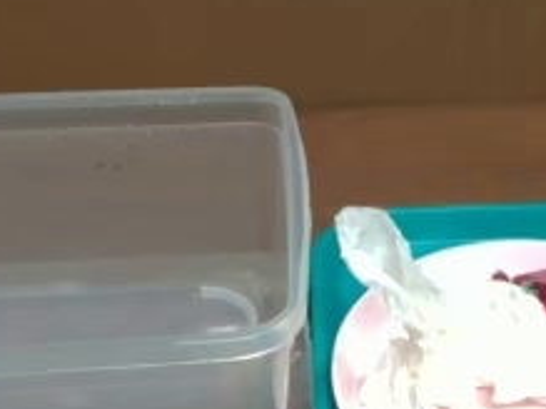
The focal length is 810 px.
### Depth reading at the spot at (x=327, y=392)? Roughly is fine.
~325 mm

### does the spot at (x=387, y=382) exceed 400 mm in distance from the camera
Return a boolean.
False

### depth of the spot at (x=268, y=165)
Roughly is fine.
~372 mm

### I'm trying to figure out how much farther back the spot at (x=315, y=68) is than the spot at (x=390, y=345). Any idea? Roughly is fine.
~262 mm

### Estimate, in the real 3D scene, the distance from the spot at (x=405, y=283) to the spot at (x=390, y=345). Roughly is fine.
~49 mm

